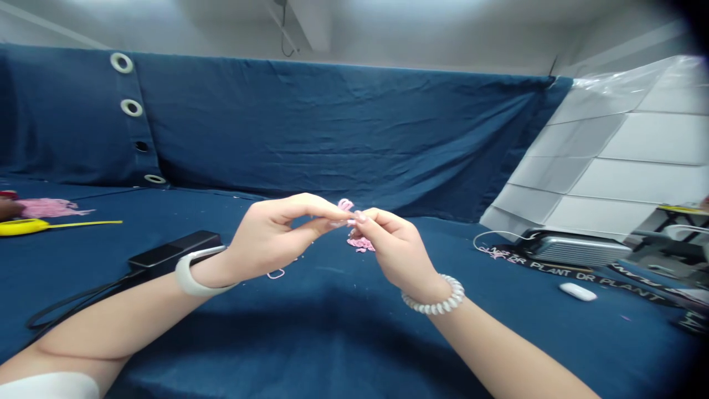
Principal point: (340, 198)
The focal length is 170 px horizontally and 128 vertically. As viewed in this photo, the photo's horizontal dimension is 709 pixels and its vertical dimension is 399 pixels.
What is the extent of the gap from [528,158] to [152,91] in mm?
1352

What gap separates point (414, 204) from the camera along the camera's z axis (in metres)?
0.782

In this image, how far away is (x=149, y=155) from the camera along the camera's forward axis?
0.731 meters

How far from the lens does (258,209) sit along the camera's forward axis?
0.444ft

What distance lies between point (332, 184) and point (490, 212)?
2.250 ft

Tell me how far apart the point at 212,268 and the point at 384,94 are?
69.9 cm

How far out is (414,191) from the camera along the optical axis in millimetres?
691

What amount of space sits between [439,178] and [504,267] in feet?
1.320

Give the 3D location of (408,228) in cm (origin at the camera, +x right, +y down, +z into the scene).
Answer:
(7.0, 4.1, 18.0)

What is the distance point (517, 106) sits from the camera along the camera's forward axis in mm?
537

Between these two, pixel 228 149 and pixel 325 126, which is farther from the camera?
pixel 228 149

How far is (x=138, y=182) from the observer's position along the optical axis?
0.813 m

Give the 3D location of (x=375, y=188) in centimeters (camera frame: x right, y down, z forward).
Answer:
(14.3, -5.8, 72.0)

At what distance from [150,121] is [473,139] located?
3.927 ft

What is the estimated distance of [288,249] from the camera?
136 mm

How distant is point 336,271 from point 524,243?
561 mm

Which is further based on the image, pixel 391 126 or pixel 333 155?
pixel 333 155

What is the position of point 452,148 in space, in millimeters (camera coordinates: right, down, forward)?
(393, -236, 609)

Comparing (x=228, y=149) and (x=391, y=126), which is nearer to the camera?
(x=391, y=126)

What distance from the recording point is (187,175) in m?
0.773

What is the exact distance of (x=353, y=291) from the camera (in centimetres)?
32.7
